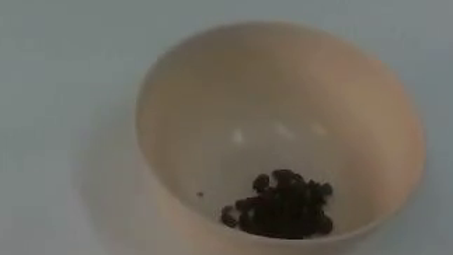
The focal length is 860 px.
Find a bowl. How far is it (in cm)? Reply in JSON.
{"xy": [281, 132], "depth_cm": 51.7}
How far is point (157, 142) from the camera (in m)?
0.477
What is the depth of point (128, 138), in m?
0.514
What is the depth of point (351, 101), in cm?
48.1
